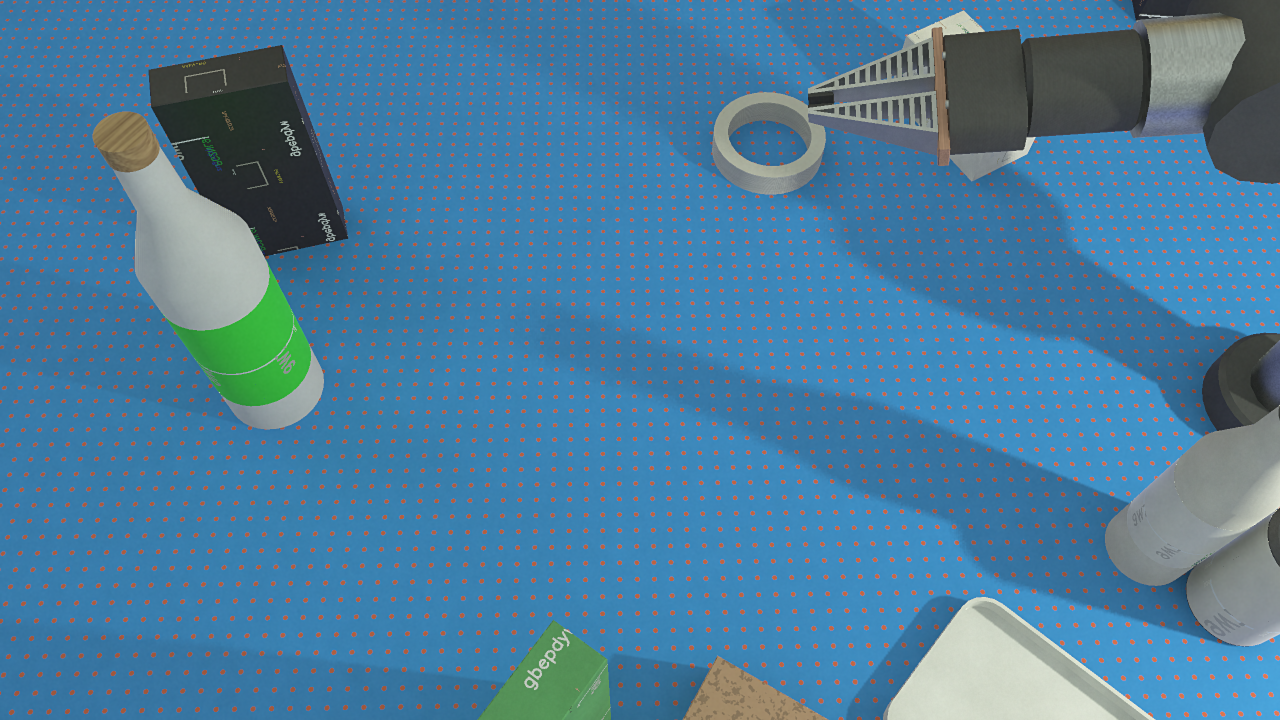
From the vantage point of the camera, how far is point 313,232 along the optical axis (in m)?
0.902

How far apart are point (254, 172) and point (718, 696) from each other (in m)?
0.527

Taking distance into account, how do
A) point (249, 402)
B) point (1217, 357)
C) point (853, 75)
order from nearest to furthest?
point (853, 75) < point (249, 402) < point (1217, 357)

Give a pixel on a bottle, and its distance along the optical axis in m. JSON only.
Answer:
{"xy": [212, 284], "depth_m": 0.668}

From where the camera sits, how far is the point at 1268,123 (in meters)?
0.530

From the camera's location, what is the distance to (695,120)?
995 mm

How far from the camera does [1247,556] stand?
2.269 feet

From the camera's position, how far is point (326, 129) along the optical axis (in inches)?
38.75

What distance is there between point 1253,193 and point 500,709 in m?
0.822

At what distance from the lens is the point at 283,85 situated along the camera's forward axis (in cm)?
75.9

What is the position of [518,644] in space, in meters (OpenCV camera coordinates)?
(-0.086, 0.202, 0.748)

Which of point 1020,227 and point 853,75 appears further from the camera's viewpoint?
point 1020,227

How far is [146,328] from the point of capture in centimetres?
87.5

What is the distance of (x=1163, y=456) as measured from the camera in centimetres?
82.7

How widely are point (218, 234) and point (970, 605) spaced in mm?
570

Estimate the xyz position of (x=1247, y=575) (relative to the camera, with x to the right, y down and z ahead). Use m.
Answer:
(0.400, 0.142, 0.693)

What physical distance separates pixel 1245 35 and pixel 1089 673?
428 mm
